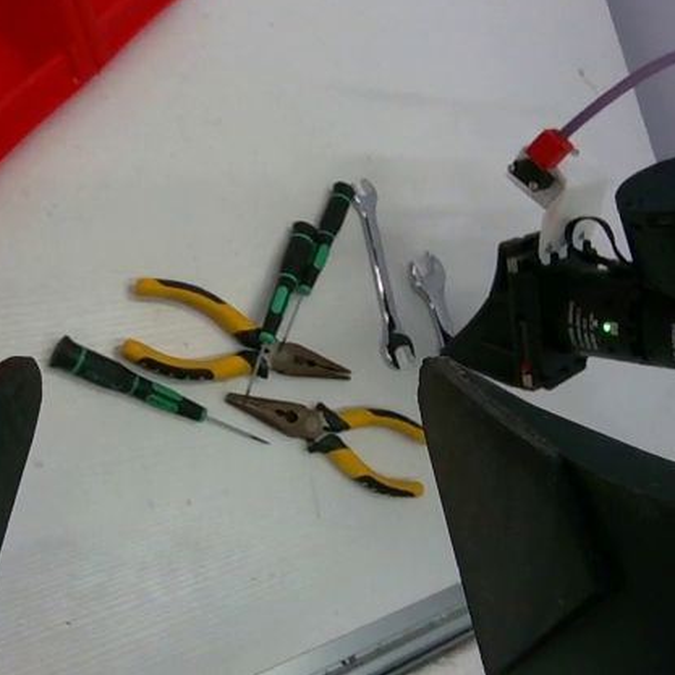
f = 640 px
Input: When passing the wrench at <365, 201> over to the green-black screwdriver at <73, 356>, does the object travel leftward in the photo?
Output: yes
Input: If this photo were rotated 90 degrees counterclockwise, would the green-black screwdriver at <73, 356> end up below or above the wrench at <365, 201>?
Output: below
